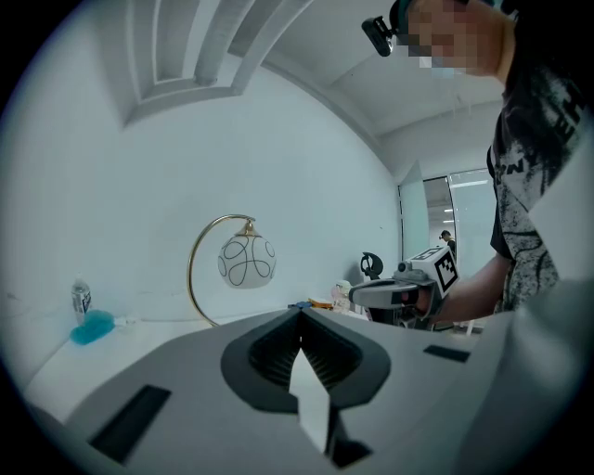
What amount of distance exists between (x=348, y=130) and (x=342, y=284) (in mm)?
1574

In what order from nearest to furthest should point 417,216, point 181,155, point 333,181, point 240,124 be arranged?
point 181,155 → point 240,124 → point 333,181 → point 417,216

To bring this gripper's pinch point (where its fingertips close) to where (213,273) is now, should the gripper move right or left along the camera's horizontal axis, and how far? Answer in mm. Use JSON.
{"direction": "left", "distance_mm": 364}

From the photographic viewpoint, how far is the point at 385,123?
1.827 m

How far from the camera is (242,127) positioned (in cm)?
61.2

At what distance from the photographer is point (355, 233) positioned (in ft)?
3.909

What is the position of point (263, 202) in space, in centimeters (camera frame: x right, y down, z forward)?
(-17.3, -17.6, 68.5)

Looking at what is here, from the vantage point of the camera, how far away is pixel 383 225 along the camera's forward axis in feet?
5.327

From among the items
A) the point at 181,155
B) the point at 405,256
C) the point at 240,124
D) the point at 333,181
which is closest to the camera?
the point at 181,155

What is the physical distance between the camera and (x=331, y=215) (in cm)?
99.8

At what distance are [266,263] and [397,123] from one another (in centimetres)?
308.2

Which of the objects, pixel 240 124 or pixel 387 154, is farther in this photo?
pixel 387 154

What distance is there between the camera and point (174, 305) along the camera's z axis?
0.427 m

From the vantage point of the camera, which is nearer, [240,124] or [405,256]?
[240,124]

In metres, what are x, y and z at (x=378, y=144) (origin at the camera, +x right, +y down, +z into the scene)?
(1.486, -1.719, 2.085)

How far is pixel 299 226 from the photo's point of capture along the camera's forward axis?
817 millimetres

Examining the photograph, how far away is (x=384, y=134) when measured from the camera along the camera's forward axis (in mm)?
2103

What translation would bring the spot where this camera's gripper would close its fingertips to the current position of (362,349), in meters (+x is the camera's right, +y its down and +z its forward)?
(0.019, -0.007, -0.064)

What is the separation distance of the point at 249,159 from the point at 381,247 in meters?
1.669

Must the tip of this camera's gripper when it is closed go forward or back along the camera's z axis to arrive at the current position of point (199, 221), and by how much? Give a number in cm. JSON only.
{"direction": "forward", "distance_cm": 40.0}

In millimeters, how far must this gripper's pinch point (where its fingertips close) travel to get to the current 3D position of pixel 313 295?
833

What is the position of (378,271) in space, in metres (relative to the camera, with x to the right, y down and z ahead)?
(0.567, 0.238, 0.889)

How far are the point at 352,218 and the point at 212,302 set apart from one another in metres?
1.156

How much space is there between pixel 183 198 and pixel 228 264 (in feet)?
1.484

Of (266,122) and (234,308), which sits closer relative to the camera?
(234,308)

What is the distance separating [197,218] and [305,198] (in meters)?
0.606

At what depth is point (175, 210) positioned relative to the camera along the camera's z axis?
0.453m
